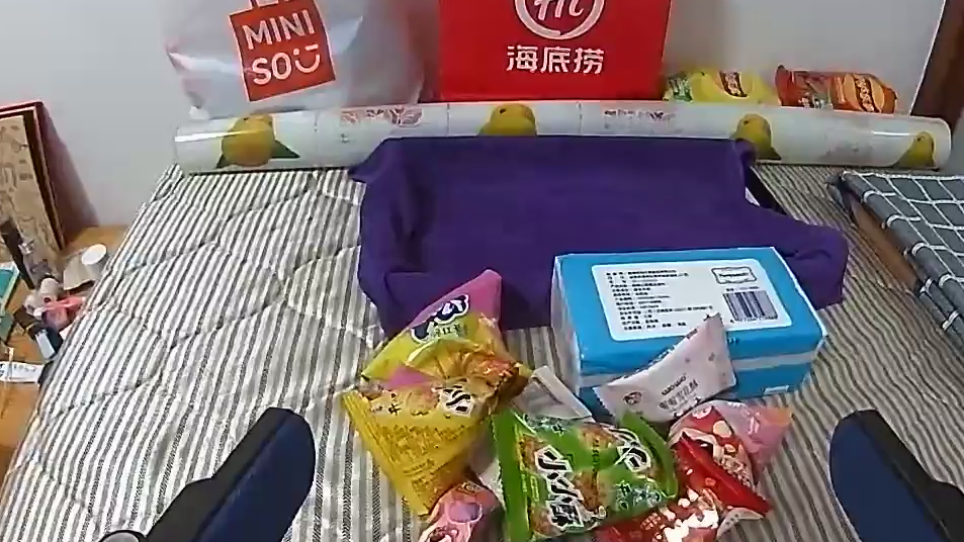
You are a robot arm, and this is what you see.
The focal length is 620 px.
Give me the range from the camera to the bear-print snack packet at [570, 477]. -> 0.255 metres
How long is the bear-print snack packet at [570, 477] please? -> 0.078 metres
